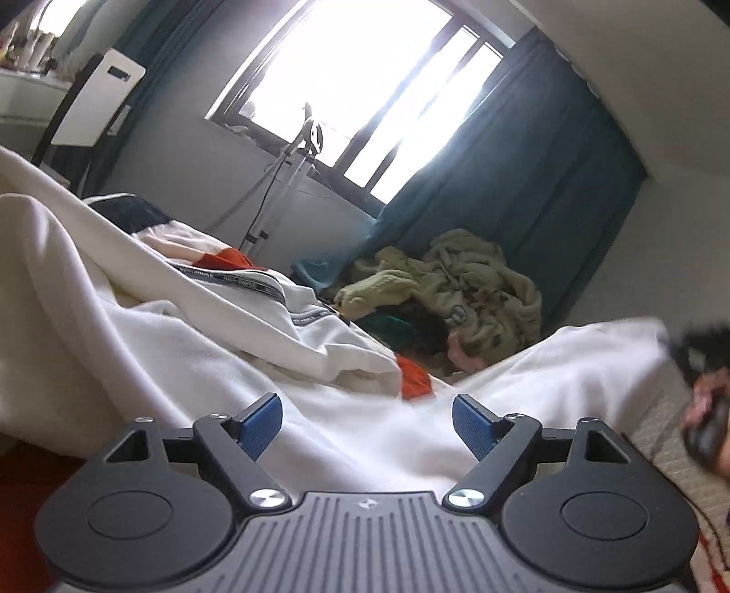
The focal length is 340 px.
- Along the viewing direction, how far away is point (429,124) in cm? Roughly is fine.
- Maybe 169 cm.
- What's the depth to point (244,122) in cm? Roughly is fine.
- 147 cm from the camera.
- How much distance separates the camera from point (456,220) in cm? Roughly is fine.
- 173 cm or so.
